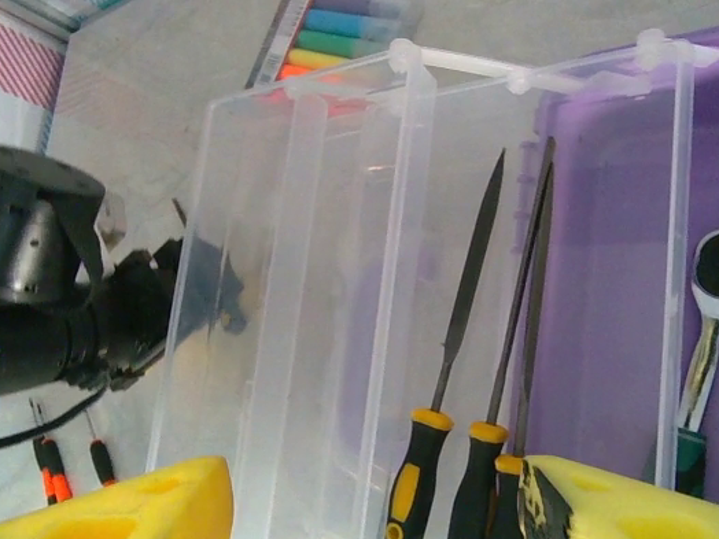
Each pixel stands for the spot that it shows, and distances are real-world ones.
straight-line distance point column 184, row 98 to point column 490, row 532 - 48.4 centimeters.
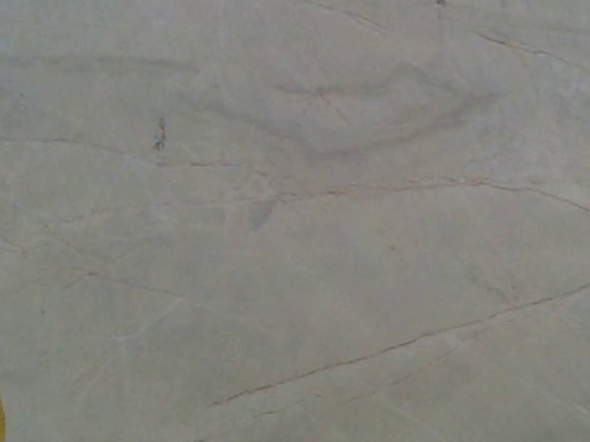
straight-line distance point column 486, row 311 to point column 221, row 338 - 6.5 centimeters.
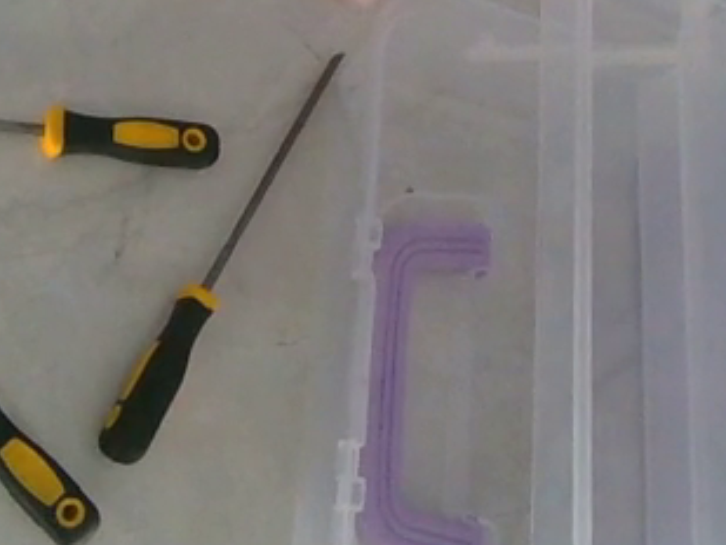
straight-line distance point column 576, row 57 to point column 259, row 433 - 16.4 centimeters.
